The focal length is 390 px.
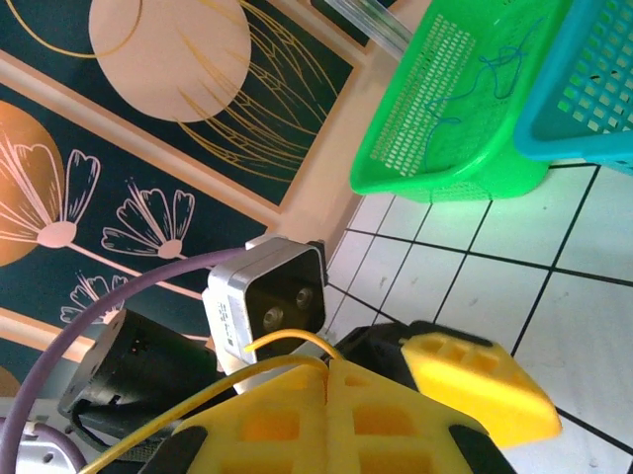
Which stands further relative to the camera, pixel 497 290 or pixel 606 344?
pixel 497 290

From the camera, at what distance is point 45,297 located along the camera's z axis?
0.620m

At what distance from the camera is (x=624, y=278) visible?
0.271m

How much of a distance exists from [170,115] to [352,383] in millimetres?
672

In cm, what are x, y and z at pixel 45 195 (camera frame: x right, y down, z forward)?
(-42.3, -7.2, 60.4)

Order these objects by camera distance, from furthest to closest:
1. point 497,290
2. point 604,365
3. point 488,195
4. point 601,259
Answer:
1. point 488,195
2. point 497,290
3. point 601,259
4. point 604,365

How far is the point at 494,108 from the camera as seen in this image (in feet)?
1.587

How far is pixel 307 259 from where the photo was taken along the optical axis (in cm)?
16.7

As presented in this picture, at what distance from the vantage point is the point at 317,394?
0.075 metres

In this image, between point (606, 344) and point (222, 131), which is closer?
point (606, 344)

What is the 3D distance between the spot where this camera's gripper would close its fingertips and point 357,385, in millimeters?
16

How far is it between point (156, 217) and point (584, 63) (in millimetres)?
610

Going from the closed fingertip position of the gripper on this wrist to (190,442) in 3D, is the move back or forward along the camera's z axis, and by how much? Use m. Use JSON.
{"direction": "back", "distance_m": 0.033}

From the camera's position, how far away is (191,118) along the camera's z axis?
0.666 m

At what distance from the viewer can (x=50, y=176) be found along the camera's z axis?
0.603 meters

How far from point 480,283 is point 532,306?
2.46 inches

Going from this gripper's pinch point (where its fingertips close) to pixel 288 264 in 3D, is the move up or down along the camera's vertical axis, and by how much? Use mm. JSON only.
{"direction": "up", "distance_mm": 25}

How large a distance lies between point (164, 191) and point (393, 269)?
1.336 feet

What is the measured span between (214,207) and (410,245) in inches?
14.27

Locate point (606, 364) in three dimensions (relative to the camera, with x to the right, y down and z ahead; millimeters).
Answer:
(192, 82, 255)

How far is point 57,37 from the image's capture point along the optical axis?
58.6 cm

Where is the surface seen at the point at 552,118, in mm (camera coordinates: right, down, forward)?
(165, -85, 270)

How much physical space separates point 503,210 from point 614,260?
12.6cm

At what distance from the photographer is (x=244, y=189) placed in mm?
709

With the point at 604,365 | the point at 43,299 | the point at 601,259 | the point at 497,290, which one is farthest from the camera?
the point at 43,299

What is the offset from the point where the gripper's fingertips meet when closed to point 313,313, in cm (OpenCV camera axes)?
(-0.4, -0.1, 8.5)

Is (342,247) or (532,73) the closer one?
(532,73)
